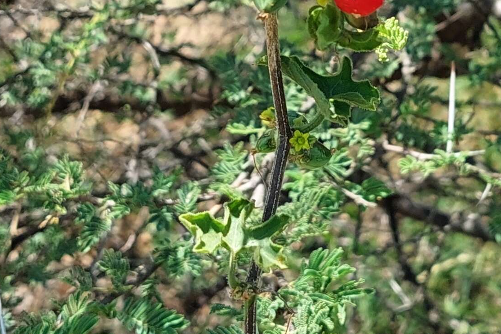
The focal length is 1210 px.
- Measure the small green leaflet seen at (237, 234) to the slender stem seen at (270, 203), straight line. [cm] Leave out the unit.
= 2.5
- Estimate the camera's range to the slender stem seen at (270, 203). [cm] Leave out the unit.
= 49.8
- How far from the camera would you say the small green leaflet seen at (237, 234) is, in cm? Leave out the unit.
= 47.8
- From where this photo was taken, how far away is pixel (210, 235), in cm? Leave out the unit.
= 48.2
